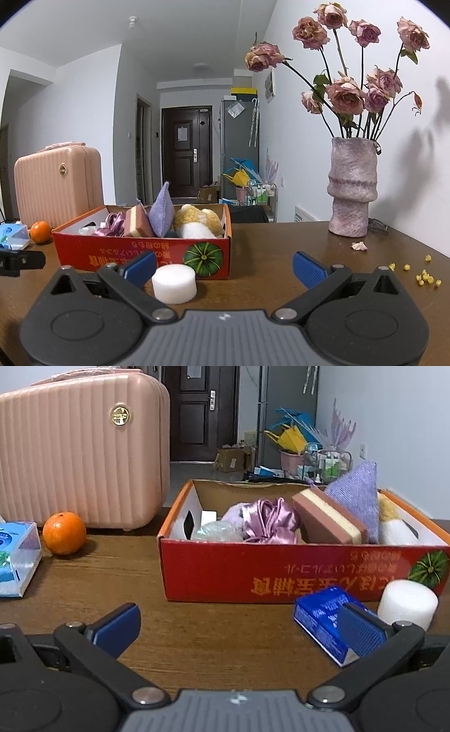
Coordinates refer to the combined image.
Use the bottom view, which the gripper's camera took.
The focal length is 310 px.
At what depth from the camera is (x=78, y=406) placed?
36.2 cm

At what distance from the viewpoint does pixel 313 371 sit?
252.6 centimetres

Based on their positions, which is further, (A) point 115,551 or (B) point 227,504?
(B) point 227,504

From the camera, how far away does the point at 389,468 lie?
1379mm

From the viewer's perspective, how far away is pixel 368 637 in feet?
0.349

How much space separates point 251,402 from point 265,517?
452.2 cm

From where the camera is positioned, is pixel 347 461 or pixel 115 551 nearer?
pixel 115 551

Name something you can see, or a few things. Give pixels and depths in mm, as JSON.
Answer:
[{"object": "blue tissue pack", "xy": [324, 627], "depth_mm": 243}, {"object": "purple satin cloth", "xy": [271, 517], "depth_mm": 344}, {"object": "red cardboard box", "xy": [283, 569], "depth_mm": 289}, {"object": "white foam cylinder", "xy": [406, 602], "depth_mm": 255}, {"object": "lilac knitted pouch", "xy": [358, 493], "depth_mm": 317}, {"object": "pink ribbed case", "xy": [76, 451], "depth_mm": 392}]

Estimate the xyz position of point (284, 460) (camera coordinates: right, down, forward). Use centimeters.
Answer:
(52.9, -79.6, 265.8)

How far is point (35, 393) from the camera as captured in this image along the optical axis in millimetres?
349

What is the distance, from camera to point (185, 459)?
4.724 m

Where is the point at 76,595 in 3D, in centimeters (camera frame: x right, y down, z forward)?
(-16.6, 5.3, 31.5)

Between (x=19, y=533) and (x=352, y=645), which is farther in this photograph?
(x=19, y=533)

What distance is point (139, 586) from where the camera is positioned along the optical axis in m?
0.337

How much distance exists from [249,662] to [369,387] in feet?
6.119

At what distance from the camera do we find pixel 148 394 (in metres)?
0.370

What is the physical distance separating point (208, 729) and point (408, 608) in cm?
26.7

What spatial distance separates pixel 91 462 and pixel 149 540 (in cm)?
14.3
